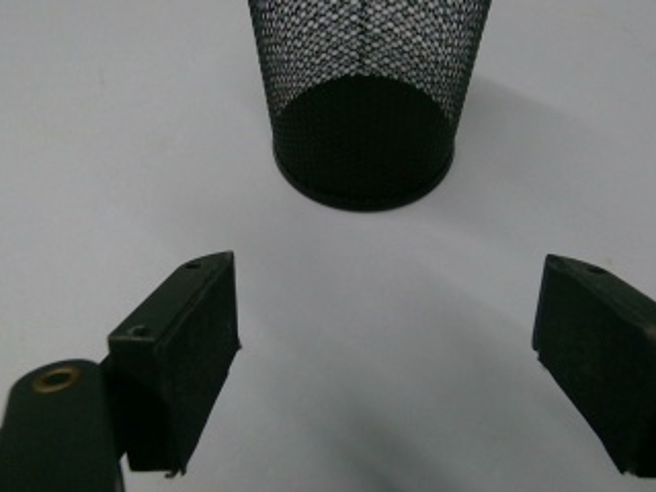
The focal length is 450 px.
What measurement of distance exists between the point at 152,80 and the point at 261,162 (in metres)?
0.086

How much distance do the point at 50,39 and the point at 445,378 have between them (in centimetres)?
27.9

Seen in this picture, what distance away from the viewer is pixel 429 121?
6.45 inches

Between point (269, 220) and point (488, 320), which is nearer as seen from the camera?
point (488, 320)

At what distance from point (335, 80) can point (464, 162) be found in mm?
81

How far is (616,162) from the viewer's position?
0.198 metres

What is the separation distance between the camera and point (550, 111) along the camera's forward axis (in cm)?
21.7

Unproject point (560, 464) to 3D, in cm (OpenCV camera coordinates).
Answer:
(7.1, 6.7, 13.3)

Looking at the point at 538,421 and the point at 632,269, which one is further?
the point at 632,269

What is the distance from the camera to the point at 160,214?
0.619 ft

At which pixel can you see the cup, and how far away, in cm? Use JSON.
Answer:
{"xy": [365, 103], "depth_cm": 15.2}

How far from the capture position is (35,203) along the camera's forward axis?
0.193m

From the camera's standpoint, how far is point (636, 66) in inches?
9.19

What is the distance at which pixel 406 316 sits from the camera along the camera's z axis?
161 mm

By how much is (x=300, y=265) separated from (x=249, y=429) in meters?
0.062

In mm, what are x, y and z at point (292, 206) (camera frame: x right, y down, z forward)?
(-15, -17, 189)

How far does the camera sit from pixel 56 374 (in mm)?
66
